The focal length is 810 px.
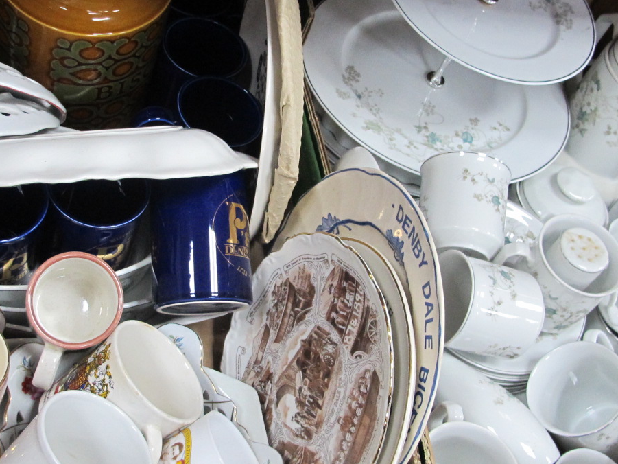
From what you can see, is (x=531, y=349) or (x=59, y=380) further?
(x=531, y=349)

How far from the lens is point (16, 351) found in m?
0.71

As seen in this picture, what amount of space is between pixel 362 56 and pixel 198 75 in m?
0.25

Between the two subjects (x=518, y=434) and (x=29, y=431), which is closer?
(x=29, y=431)

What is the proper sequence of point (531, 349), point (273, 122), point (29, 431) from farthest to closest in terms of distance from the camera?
point (531, 349)
point (273, 122)
point (29, 431)

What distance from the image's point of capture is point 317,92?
922 millimetres

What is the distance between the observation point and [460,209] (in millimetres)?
835

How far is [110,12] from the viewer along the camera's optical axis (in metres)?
0.73

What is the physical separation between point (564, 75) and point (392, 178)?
0.81 feet

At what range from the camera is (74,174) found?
595 millimetres

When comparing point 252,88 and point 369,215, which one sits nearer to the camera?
point 369,215

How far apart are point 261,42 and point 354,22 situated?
0.60 feet

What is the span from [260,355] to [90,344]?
207mm

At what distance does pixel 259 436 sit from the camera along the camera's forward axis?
0.80 m

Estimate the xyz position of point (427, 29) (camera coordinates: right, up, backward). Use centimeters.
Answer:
(12, 20, -81)

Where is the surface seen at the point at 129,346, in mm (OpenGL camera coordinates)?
(-157, -100, -694)

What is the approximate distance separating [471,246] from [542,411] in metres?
0.20

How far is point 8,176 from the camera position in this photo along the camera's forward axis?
585 mm

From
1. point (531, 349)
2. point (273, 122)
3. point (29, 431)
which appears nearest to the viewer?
point (29, 431)

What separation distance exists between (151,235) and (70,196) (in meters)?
0.10

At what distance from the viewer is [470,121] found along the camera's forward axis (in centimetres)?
99

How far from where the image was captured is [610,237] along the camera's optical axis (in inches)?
35.7

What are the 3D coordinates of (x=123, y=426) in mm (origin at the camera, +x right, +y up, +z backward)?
(-150, -156, -640)
